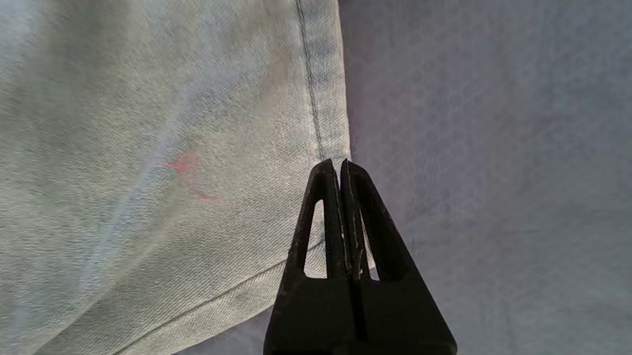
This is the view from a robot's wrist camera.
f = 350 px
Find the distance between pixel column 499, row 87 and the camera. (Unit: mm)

155 millimeters.

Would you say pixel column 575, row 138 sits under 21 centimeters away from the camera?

Yes.

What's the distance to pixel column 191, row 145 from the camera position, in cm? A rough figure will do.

15 centimeters.

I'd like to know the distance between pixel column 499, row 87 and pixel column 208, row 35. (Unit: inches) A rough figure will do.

5 inches.

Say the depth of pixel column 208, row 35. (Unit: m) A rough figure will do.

0.14 meters.

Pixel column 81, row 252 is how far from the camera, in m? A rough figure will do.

0.15 meters.

